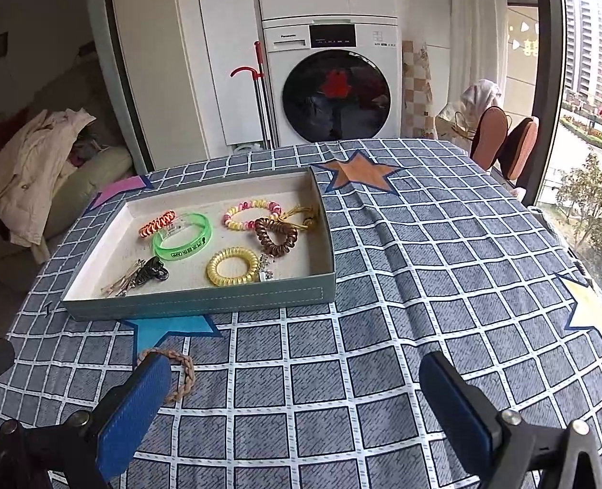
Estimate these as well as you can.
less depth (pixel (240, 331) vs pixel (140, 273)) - pixel (240, 331)
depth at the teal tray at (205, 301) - 240 mm
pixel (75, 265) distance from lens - 343 mm
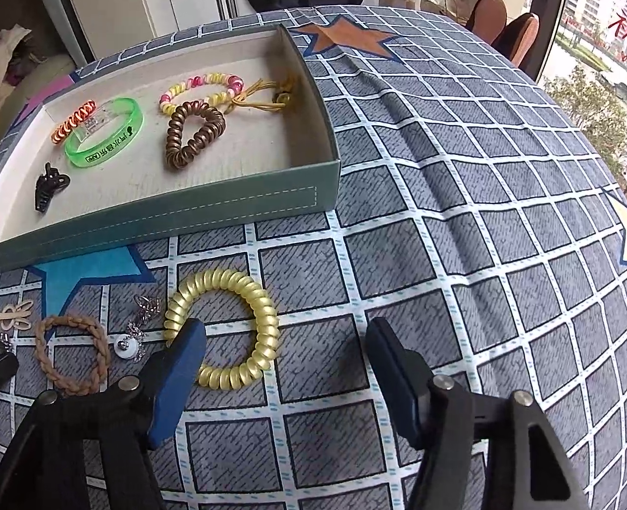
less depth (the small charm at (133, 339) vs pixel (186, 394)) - pixel (186, 394)
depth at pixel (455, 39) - 304 mm
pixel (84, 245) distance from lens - 135 mm
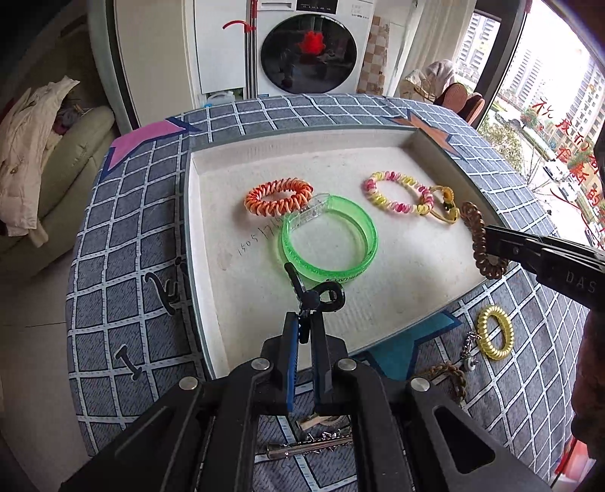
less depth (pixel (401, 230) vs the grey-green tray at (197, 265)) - the grey-green tray at (197, 265)
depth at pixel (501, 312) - 163 mm
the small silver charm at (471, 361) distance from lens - 141 mm
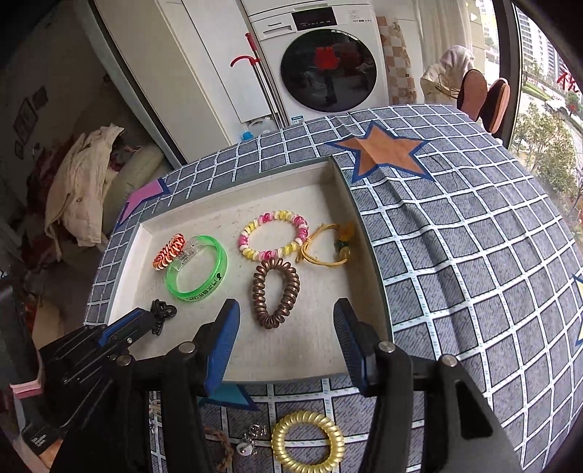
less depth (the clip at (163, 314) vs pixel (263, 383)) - pixel (263, 383)
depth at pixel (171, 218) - 284 mm
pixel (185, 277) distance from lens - 234 mm
